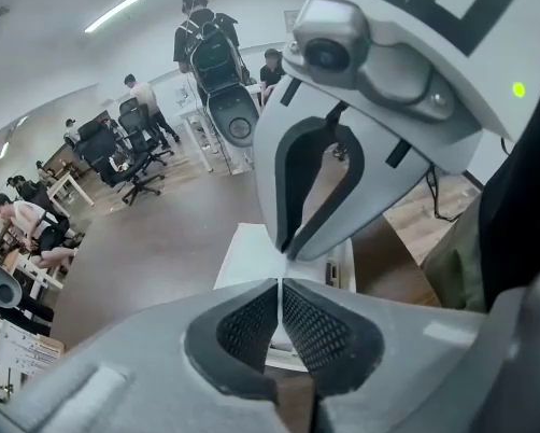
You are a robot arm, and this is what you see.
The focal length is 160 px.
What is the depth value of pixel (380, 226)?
22 centimeters.
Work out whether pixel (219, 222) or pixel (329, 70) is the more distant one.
The more distant is pixel (219, 222).
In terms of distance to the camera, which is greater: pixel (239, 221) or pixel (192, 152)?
Pixel (192, 152) is deeper.
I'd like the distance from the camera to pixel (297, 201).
Pixel (297, 201) sits about 12 centimeters away.
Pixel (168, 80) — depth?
Roughly 263 centimeters from the viewpoint.
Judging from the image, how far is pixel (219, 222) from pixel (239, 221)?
It comes to 4 centimeters.
